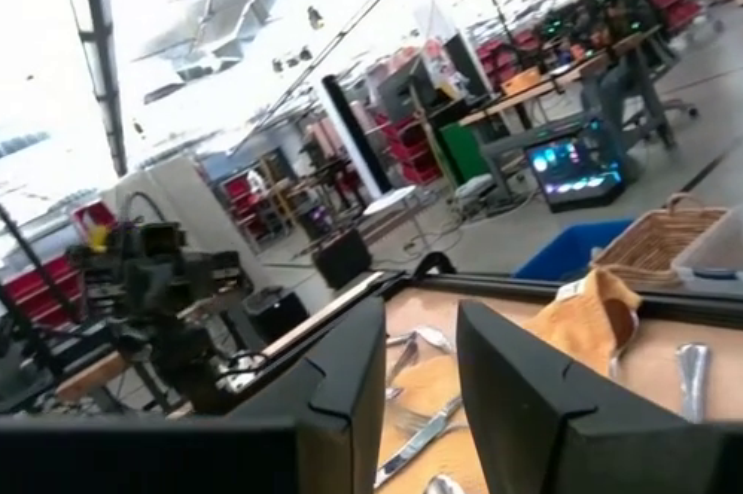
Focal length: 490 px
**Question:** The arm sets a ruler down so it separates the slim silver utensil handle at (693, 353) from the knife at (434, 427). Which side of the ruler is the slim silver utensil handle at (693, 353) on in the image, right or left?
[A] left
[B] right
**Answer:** [B] right

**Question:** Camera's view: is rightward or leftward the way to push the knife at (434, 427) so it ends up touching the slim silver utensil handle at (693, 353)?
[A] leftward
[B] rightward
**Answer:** [B] rightward

